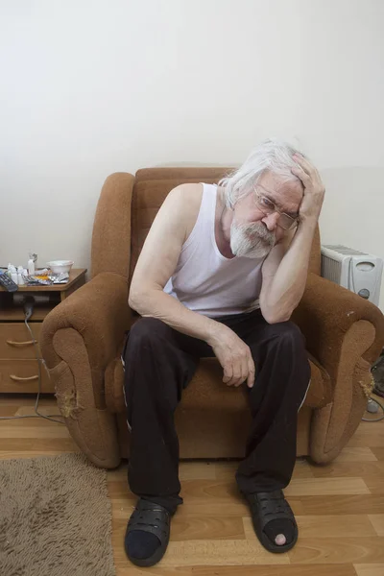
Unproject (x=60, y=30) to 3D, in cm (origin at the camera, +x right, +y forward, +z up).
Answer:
(-53, 173, 104)

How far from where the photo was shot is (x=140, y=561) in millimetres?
1028

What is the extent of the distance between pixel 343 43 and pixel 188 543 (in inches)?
74.3

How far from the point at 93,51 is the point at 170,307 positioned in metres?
1.24

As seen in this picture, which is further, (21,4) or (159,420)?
(21,4)

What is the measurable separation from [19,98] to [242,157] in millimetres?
973

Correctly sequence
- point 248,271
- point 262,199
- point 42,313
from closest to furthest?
point 262,199 → point 248,271 → point 42,313

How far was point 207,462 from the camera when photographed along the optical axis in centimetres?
142

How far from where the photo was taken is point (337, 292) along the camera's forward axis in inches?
50.4

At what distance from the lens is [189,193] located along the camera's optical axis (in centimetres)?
120

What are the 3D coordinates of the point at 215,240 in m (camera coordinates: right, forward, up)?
(0.07, 1.21, 0.14)

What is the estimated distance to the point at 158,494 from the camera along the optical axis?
111 cm

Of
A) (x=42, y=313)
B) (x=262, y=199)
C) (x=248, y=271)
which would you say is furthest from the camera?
(x=42, y=313)

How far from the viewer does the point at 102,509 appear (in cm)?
119

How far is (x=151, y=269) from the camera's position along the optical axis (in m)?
1.14

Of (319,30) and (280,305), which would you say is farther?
(319,30)

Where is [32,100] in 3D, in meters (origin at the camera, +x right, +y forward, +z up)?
(-0.67, 1.79, 0.79)

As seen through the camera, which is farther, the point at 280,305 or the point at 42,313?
the point at 42,313

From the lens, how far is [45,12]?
67.4 inches

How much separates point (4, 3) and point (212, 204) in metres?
1.32

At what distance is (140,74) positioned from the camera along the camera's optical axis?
1764 mm

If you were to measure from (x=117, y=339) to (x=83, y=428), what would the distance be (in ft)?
0.92

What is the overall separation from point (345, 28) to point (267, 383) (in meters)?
1.51
